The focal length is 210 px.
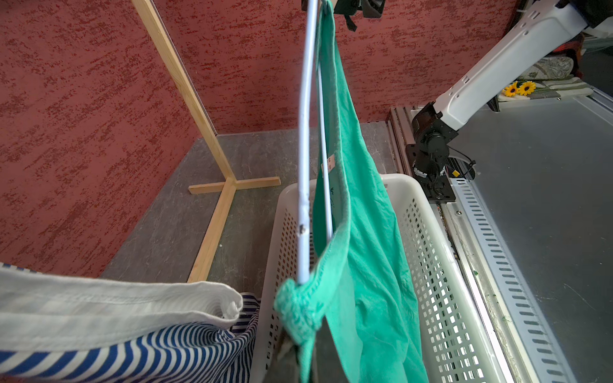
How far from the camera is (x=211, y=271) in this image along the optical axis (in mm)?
464

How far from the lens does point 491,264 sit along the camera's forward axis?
14.94 inches

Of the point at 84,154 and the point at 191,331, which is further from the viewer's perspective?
the point at 84,154

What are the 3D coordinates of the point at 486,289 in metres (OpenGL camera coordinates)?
(0.302, -0.153, -0.356)

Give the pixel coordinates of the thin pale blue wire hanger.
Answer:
(302, 133)

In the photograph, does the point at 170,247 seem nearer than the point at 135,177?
Yes

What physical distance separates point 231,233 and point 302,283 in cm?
48.6

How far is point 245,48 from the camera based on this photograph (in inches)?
27.29

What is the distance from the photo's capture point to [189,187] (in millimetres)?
630

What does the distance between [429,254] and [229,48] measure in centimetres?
77.6

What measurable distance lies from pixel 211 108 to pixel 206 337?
858mm

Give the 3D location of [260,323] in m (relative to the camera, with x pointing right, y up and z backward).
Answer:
(-0.058, -0.162, -0.280)

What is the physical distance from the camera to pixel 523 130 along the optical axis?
58.7 cm

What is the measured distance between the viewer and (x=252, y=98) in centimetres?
80.9

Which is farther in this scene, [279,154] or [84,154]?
[279,154]

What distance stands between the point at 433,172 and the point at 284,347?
541 mm

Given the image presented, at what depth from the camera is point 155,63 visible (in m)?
0.681

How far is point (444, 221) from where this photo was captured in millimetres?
456
